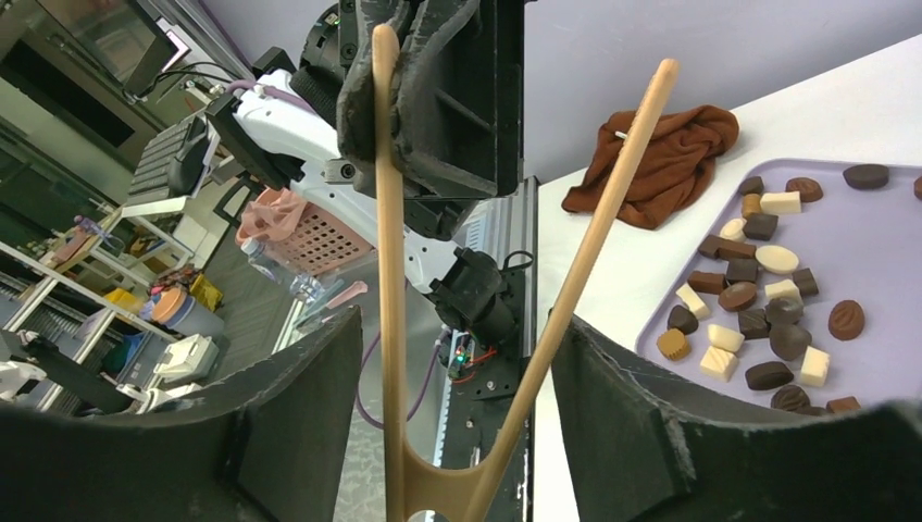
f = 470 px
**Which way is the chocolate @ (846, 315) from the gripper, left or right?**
right

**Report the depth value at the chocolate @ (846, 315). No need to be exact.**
0.40 m

